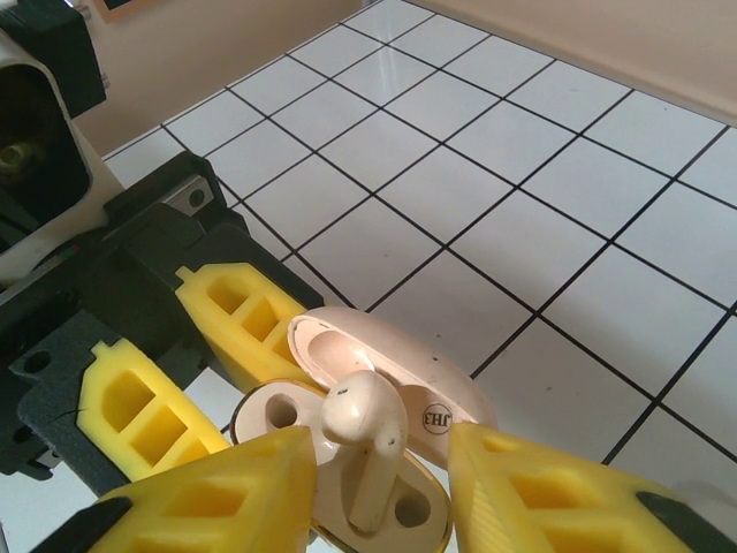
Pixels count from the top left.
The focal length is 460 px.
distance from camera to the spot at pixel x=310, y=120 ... 55 cm
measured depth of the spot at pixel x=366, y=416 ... 9 cm
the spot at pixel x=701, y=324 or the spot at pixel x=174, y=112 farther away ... the spot at pixel x=174, y=112
